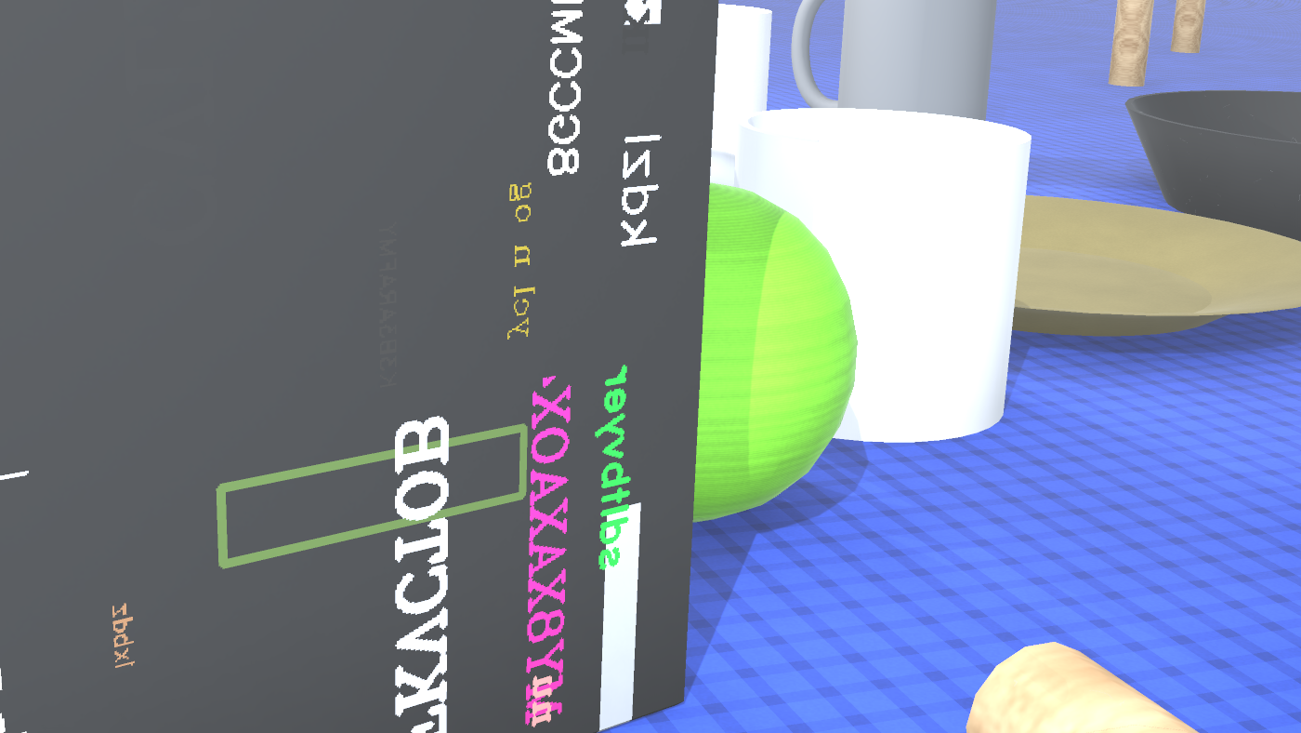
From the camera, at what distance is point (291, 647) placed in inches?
9.45

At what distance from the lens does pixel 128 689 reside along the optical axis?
22.5 centimetres

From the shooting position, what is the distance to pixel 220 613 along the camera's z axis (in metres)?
0.231

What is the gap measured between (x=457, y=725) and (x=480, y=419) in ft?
0.163

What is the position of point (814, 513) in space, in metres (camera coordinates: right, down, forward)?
(0.038, 0.034, 0.389)

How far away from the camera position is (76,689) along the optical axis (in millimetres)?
220

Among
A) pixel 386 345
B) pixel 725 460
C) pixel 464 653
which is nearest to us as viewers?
pixel 386 345

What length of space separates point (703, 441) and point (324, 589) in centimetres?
11.9

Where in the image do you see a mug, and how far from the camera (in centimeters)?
(904, 251), 42.7 centimeters

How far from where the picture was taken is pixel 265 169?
22.0 centimetres

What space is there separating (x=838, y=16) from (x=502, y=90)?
180.0 centimetres

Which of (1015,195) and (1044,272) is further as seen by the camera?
(1044,272)

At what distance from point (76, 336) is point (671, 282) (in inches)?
3.80

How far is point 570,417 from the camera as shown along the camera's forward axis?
0.263 meters

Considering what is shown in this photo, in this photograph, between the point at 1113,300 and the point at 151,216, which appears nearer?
the point at 151,216

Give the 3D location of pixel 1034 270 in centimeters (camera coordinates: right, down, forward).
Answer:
(14.5, -3.6, 63.7)

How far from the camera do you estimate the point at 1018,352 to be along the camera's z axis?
0.535 meters

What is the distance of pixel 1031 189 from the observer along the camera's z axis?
33.10 inches
